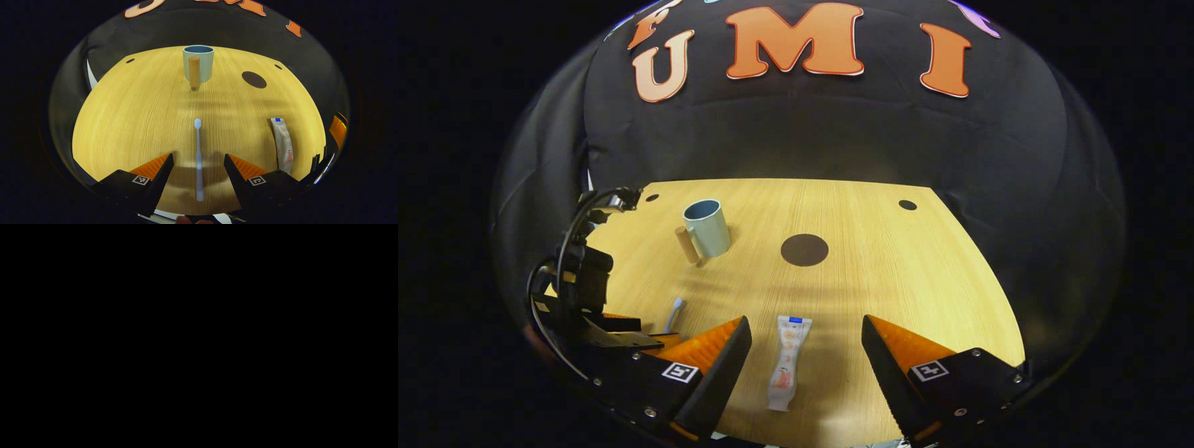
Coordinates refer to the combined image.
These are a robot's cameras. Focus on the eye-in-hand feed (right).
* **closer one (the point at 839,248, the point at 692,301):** The point at 692,301
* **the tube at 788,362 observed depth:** 198 mm
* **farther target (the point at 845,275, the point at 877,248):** The point at 877,248
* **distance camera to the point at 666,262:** 352 mm
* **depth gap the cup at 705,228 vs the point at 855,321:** 79 mm
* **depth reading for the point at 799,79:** 409 mm
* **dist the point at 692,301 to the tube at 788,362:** 177 mm
